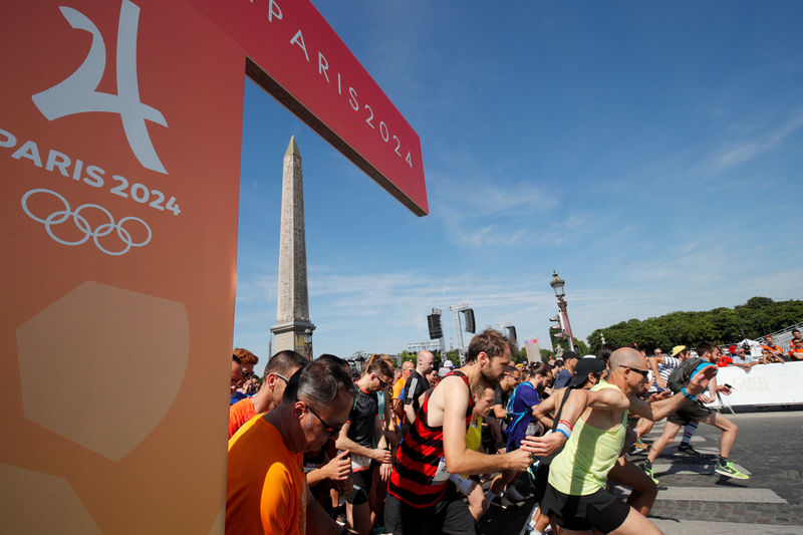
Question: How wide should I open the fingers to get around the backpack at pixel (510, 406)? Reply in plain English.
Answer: The estimated width of the backpack at pixel (510, 406) is 0.224 m.

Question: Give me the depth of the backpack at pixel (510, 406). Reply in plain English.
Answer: In camera coordinates, the backpack at pixel (510, 406) has a depth of 4.462 m.

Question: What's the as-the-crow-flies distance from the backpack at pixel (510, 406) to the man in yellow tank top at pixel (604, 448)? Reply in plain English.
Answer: A straight line from the backpack at pixel (510, 406) to the man in yellow tank top at pixel (604, 448) would be 2.053 m long.

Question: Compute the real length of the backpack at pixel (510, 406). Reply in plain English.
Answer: Measured along its longest side, the backpack at pixel (510, 406) is about 0.498 m.

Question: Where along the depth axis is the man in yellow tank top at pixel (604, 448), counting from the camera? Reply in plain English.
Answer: Along the camera's viewing axis, the man in yellow tank top at pixel (604, 448) is 2.445 m out.

